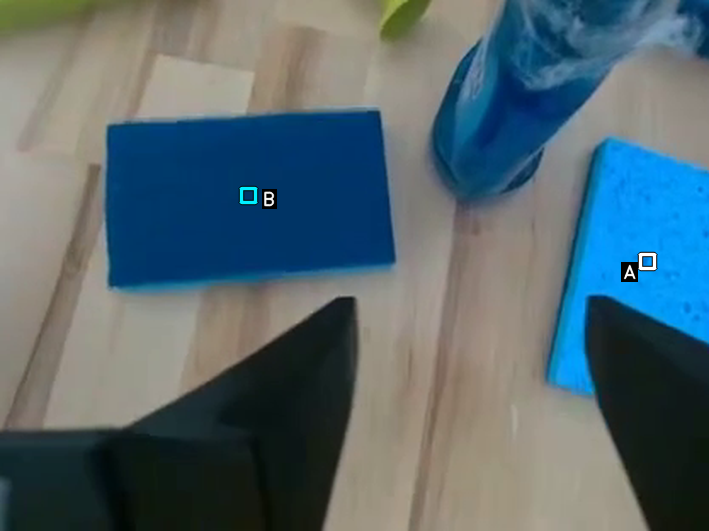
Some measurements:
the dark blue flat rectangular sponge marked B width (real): 6.4 centimetres
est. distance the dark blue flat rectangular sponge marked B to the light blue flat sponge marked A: 15.9 centimetres
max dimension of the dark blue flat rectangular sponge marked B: 10.4 centimetres
